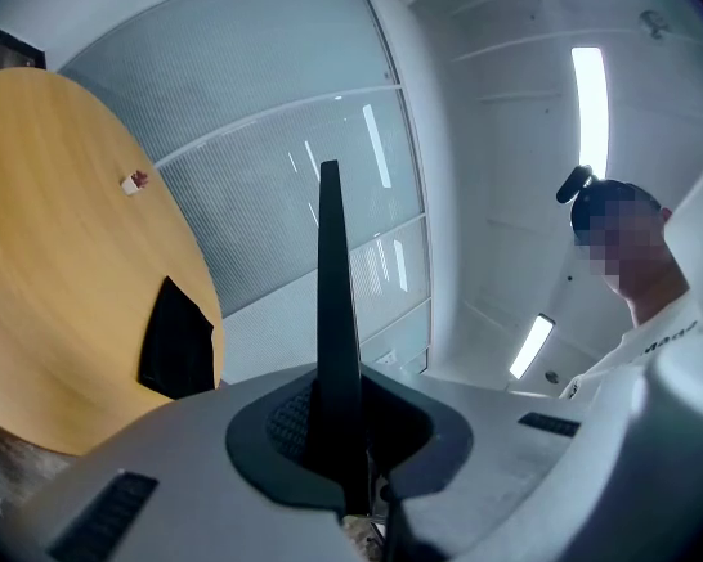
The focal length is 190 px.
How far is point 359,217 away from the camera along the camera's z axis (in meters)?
1.446

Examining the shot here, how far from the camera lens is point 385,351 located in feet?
8.134

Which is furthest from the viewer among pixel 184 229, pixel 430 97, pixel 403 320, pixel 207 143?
pixel 403 320

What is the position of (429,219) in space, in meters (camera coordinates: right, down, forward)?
(0.757, -0.590, 1.761)

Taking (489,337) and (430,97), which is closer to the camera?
(430,97)

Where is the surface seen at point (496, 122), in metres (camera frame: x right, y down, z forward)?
(1.659, -1.740, 1.505)

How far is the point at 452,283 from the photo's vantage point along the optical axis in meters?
2.515

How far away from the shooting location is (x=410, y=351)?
2810 millimetres

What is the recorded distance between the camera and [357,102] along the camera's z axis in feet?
3.362

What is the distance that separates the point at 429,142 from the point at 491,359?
3.626 m

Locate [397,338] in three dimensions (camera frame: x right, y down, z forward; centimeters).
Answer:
(59.1, 75.3, 246.0)

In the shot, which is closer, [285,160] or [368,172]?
[285,160]

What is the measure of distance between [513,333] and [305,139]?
3.666 meters

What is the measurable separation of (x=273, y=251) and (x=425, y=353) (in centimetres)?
301.7

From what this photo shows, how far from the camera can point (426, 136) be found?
1.371 metres

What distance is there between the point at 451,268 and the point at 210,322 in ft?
8.209

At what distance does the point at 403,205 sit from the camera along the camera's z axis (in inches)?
62.21

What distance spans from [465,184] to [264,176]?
2.010 metres

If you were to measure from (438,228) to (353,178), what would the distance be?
44.01 inches

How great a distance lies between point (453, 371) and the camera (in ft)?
12.955

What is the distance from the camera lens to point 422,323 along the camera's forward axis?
2.598m

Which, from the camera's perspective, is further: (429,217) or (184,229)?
(429,217)

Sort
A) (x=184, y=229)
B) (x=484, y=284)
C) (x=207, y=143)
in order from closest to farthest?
(x=184, y=229) → (x=207, y=143) → (x=484, y=284)
